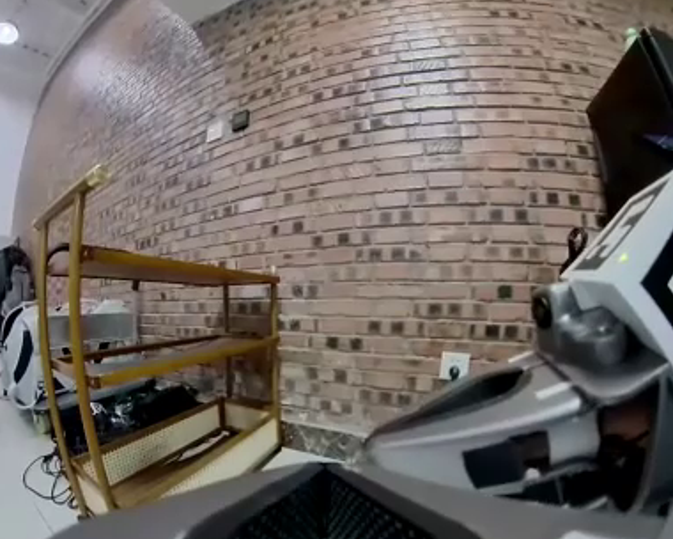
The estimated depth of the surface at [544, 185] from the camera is 75.3 cm.
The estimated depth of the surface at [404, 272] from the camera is 85.5 cm.
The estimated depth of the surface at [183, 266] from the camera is 53.0 cm.
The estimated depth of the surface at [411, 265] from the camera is 85.1 cm.
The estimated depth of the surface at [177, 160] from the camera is 126.3 cm.
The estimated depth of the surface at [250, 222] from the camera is 106.2 cm.
